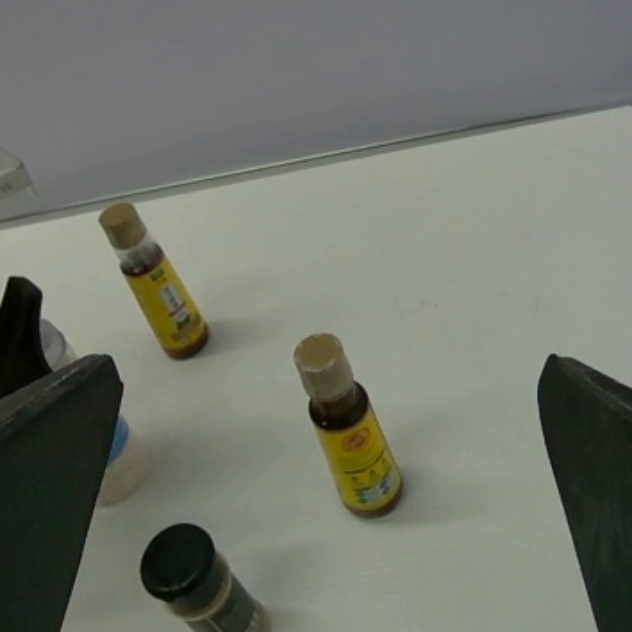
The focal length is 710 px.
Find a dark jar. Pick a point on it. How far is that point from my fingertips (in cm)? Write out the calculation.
Where the fingertips would meet: at (324, 369), depth ≈ 14.9 cm
Dark jar: at (206, 591), depth ≈ 36.1 cm
Ahead = object depth - fingertip depth = 36.1 - 14.9 = 21.2 cm
Right of the fingertips ≈ -6.1 cm
Down from the fingertips ≈ 14.5 cm
Total distance = √(ahead² + right² + down²) = √(21.2² + (-6.1)² + 14.5²) = 26.4 cm
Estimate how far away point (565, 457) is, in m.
0.131
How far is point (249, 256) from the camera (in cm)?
69.7
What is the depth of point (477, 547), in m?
0.434
